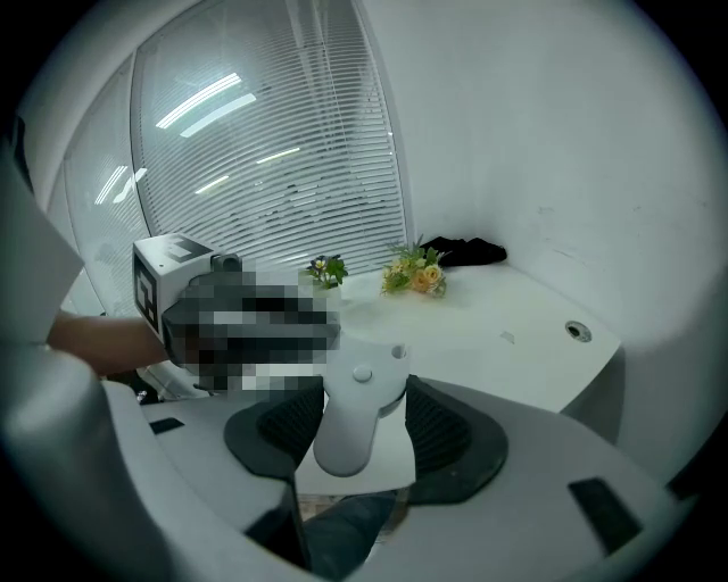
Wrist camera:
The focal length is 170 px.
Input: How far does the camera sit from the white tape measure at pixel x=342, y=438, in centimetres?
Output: 7.5 cm
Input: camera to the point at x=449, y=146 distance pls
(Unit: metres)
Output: 0.465 m
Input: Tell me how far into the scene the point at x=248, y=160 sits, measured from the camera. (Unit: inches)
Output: 17.2 in
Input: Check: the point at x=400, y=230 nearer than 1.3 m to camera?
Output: yep
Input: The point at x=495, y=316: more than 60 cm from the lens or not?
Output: nope
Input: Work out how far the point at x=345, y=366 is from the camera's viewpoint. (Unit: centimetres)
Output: 10.0 cm
